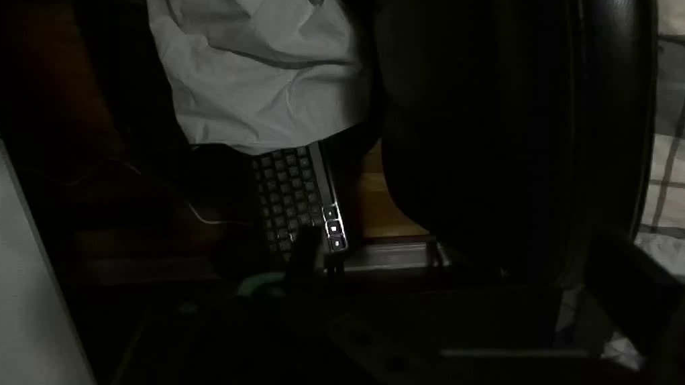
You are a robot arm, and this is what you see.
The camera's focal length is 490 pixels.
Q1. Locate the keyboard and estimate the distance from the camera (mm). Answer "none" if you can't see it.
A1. (288,191), 766 mm

